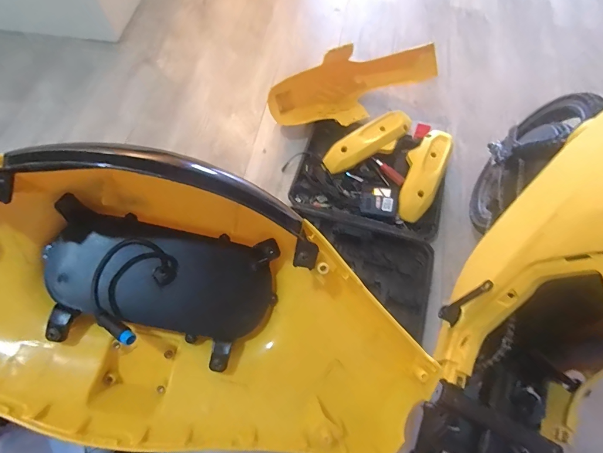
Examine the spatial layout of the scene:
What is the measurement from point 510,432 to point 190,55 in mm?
1387

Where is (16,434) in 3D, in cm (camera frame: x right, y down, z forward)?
(-29.4, 21.4, 36.8)

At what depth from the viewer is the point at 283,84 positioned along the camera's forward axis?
3.485 feet

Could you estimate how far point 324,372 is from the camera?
0.857ft

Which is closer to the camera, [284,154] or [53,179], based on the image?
[53,179]

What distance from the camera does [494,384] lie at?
0.618 m

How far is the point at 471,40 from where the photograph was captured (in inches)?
52.35

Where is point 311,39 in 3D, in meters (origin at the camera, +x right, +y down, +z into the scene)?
(0.038, -0.683, 1.304)

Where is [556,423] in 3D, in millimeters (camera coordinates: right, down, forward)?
(425, 328, 595)

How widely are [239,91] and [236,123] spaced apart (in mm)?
132

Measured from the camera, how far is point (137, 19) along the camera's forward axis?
52.17 inches

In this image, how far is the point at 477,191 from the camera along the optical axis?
3.308ft

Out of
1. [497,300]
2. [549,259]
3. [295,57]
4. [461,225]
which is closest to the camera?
[549,259]

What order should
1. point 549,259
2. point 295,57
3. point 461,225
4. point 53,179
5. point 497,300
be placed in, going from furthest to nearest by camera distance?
point 295,57
point 461,225
point 497,300
point 549,259
point 53,179

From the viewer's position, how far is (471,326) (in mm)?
587

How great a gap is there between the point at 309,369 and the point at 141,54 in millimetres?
1380

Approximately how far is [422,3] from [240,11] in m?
0.718

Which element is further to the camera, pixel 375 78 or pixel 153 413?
pixel 375 78

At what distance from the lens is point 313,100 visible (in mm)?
1116

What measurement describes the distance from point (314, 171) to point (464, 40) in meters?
0.830

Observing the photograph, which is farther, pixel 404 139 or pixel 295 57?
pixel 295 57

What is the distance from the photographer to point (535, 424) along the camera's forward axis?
0.606m

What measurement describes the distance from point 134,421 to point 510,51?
1561mm
